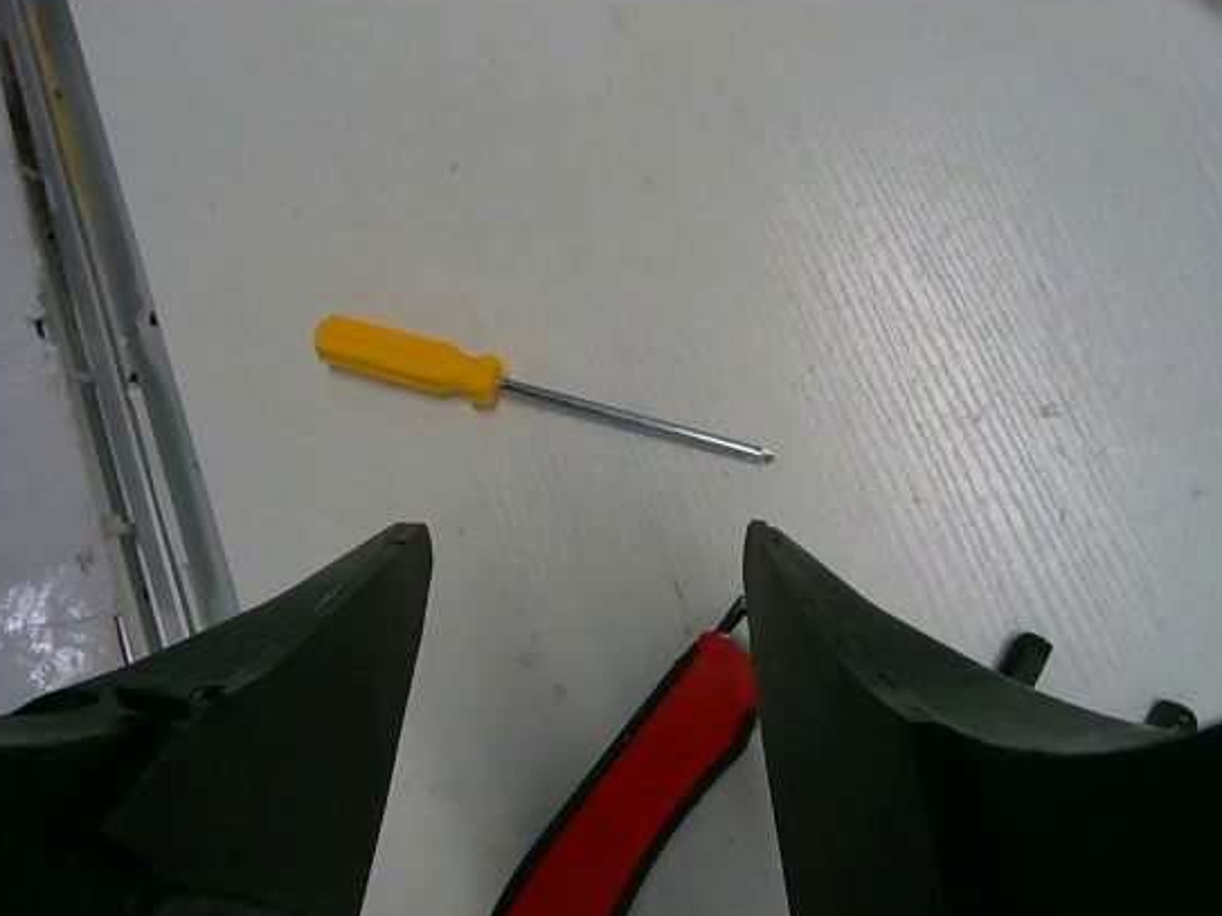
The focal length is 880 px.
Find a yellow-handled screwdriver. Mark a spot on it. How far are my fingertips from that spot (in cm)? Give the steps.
Where the fingertips would meet: pixel (584, 548), depth ≈ 14.9 cm
Yellow-handled screwdriver: pixel (363, 347), depth ≈ 30.7 cm
Forward = object depth − fingertip depth = 30.7 − 14.9 = 15.8 cm
Right of the fingertips ≈ -8.4 cm
Down from the fingertips ≈ -5.2 cm
Straight-line distance = √(forward² + right² + down²) = √(15.8² + (-8.4)² + (-5.2)²) = 18.6 cm
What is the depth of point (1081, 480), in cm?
26.6
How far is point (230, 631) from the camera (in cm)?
9.7
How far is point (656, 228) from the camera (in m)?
0.30
